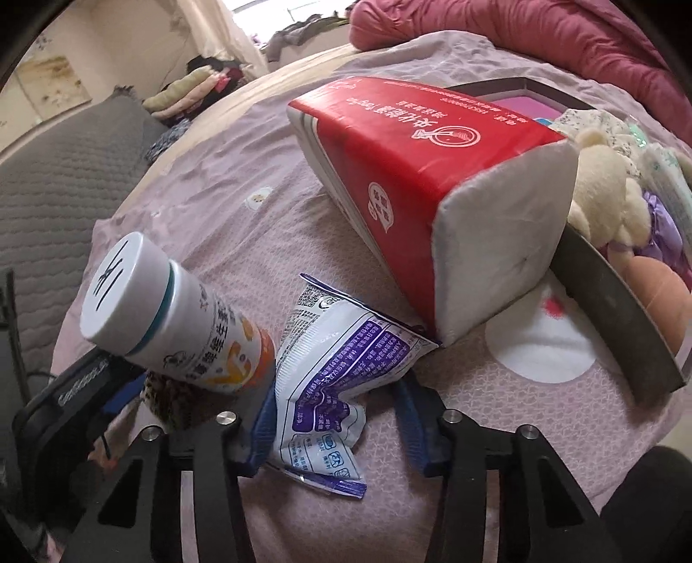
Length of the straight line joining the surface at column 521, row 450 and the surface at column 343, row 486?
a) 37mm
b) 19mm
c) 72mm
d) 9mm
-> c
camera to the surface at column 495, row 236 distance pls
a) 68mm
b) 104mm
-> a
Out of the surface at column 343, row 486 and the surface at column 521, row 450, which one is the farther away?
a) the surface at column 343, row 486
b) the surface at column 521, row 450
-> a
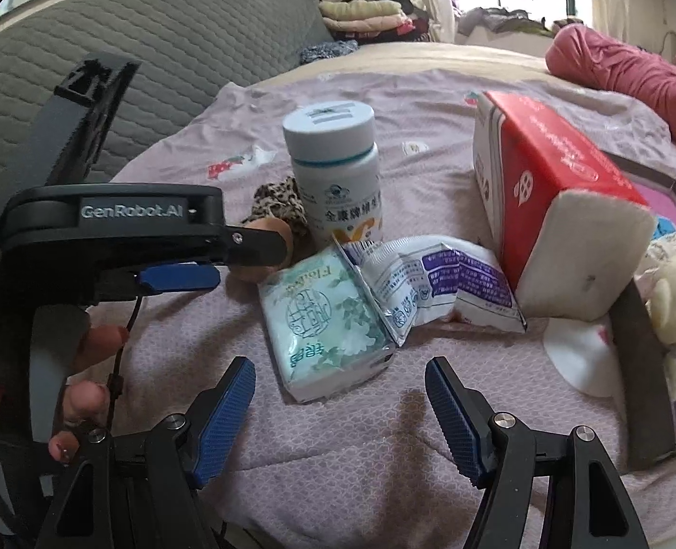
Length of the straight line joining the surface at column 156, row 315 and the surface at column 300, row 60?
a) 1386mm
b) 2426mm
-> a
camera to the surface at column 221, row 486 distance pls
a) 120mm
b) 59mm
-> a
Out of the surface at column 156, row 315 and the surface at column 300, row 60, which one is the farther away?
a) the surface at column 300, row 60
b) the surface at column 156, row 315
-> a
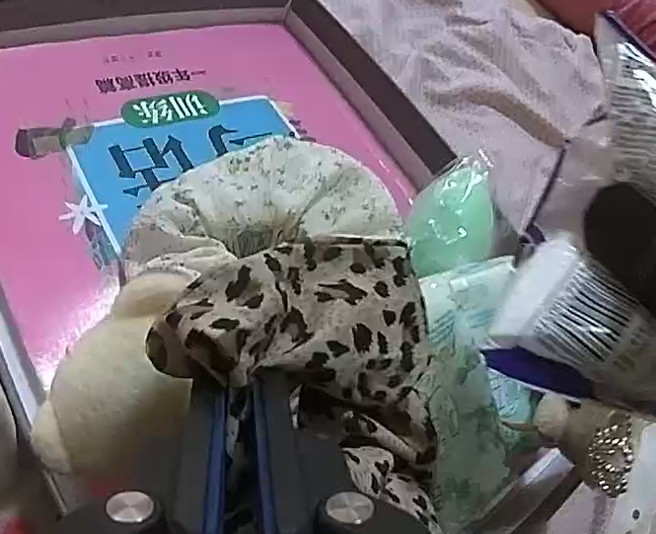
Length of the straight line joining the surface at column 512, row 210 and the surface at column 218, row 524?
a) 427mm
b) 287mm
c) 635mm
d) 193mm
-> b
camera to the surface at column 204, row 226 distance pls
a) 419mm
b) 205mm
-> b
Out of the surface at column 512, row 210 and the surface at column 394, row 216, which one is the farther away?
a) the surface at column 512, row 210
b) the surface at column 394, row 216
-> a
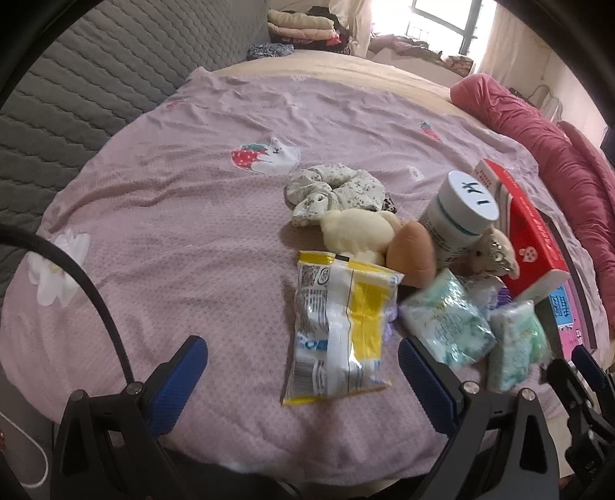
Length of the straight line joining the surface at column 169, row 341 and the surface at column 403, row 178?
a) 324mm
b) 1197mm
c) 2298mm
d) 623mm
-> a
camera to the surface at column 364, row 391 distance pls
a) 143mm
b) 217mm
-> a
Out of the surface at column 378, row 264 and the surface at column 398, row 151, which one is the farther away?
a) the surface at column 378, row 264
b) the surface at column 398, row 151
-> b
